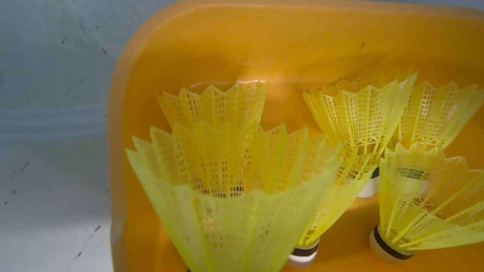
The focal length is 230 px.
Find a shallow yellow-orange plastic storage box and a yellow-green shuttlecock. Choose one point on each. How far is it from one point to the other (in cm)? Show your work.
Shallow yellow-orange plastic storage box: pixel (296, 43), depth ~ 13.0 cm
Yellow-green shuttlecock: pixel (440, 109), depth ~ 14.5 cm
Offset in the image plane ~ 10.2 cm
Depth offset = 14.5 - 13.0 = 1.5 cm
Straight-line distance = sqrt(offset in the image plane**2 + depth offset**2) = sqrt(10.2**2 + 1.5**2) = 10.3 cm
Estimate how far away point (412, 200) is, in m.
0.140
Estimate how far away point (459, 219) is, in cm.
13.2
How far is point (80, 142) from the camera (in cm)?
14.4
